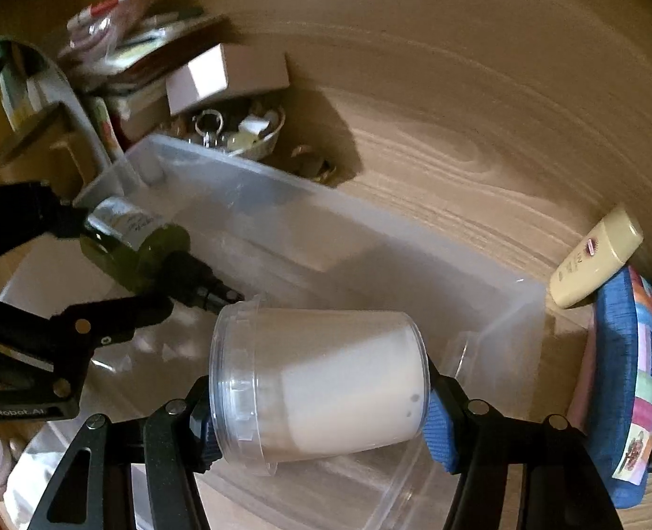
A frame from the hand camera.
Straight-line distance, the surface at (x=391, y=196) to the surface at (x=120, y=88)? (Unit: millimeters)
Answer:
250
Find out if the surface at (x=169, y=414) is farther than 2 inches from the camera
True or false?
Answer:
True
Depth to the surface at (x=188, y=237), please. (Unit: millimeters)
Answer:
129
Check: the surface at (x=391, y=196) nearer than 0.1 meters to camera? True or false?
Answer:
False
